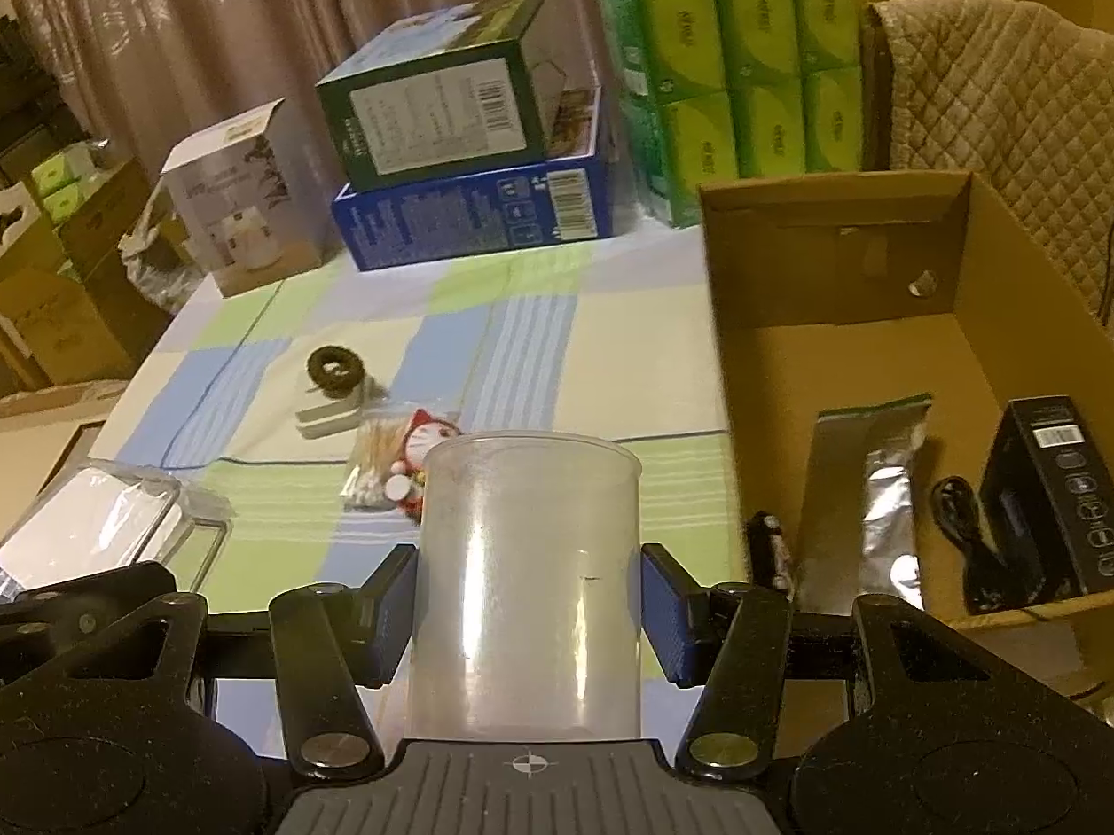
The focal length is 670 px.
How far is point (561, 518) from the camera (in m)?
0.129
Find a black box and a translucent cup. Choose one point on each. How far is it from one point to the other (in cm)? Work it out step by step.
Black box: pixel (1055, 513), depth: about 23.5 cm
Translucent cup: pixel (528, 569), depth: about 12.2 cm
Gap across the image: about 24.7 cm
Depth gap = 23.5 - 12.2 = 11.3 cm
Total distance = sqrt(gap across the image^2 + depth gap^2) = sqrt(24.7^2 + 11.3^2) = 27.2 cm
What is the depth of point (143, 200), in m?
1.311
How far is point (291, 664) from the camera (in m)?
0.075
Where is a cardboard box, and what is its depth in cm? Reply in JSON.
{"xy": [877, 284], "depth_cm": 44.6}
